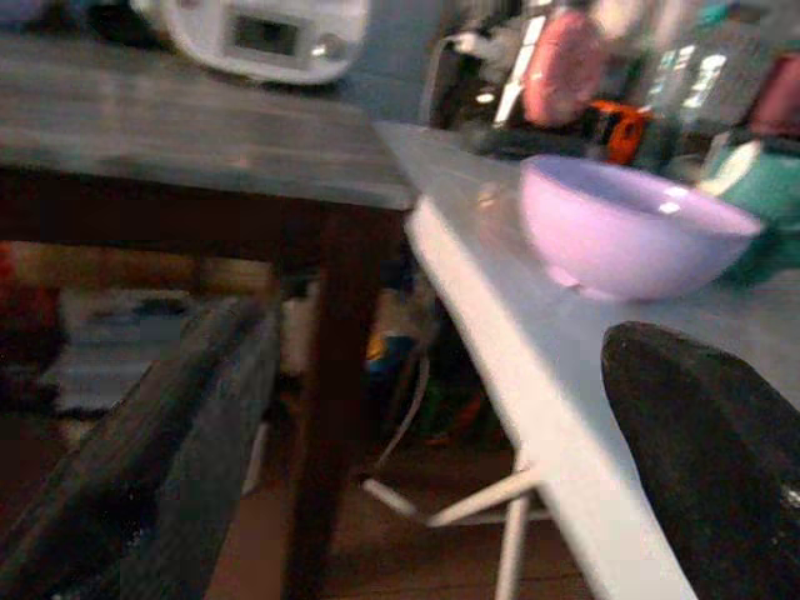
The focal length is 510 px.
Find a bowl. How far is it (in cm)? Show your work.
Pixel: (631, 225)
Opposite edges: (520, 214), (737, 258)
Size in the image = √((737 − 520)² + (258 − 214)²) = 221 px
True size ≈ 12.3 cm
Depth = focal length × true size ÷ size in the image = 510 × 12.3 ÷ 221 = 28.4 cm
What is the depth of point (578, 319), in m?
0.280
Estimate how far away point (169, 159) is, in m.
0.387
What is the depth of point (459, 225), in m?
0.379
